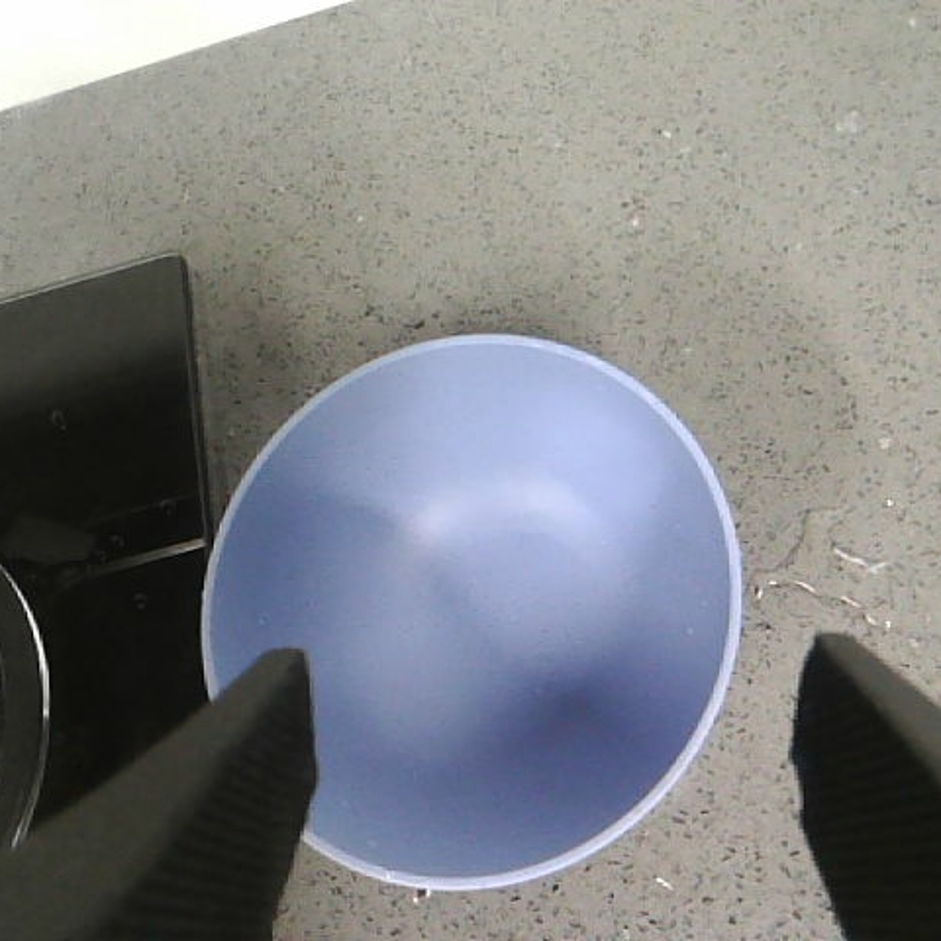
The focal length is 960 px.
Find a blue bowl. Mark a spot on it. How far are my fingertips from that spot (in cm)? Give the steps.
Where the fingertips would meet: pixel (568, 710), depth: about 11.7 cm
Blue bowl: pixel (487, 530), depth: about 33.5 cm
Forward = object depth - fingertip depth = 33.5 - 11.7 = 21.8 cm
Right of the fingertips: about -2.7 cm
Down from the fingertips: about -0.4 cm
Total distance = sqrt(forward^2 + right^2 + down^2) = sqrt(21.8^2 + (-2.7)^2 + (-0.4)^2) = 22.0 cm
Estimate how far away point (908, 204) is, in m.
0.36
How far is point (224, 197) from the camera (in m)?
0.41
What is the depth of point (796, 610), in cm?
31.6
